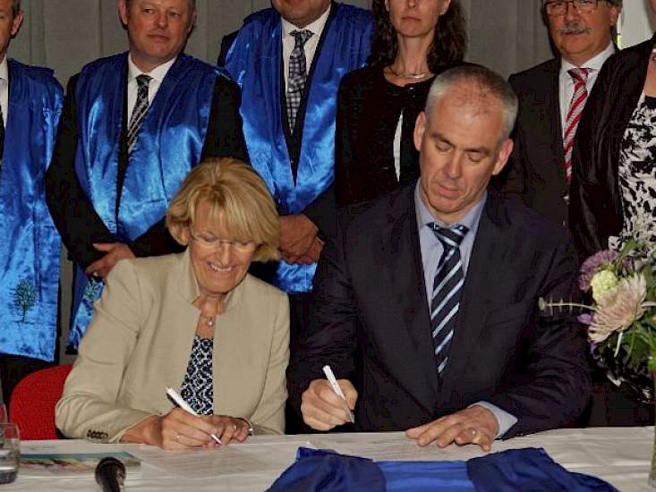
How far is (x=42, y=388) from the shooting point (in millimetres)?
3226

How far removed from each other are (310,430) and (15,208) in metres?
1.54

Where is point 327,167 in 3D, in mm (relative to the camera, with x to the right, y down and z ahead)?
(-3, -270, 4488)

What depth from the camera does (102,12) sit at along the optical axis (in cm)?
513

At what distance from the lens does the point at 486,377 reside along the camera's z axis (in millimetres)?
3109

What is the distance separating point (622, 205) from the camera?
3.93 meters

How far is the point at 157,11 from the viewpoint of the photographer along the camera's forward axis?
4.47 m

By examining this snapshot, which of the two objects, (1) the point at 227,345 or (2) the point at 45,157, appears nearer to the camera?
(1) the point at 227,345

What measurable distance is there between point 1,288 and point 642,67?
2335 millimetres

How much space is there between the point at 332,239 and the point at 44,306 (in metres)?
1.74

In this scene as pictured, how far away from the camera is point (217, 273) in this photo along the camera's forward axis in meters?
3.27

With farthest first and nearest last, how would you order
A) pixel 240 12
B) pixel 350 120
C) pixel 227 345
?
1. pixel 240 12
2. pixel 350 120
3. pixel 227 345

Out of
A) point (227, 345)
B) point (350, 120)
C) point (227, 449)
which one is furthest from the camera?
point (350, 120)

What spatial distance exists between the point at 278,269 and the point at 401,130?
2.28 feet

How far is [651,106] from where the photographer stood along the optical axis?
12.8 feet

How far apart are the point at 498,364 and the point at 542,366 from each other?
0.12 meters

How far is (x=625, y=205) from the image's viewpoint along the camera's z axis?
12.8ft

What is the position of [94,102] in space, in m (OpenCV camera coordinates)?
(-0.81, -0.50, 4.54)

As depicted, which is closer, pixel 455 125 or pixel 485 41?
pixel 455 125

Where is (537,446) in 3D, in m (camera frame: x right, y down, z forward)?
(0.44, 0.43, 2.77)

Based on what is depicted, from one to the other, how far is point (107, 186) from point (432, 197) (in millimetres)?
1617

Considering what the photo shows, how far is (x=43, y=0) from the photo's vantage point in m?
5.09

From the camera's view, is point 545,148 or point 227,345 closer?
point 227,345
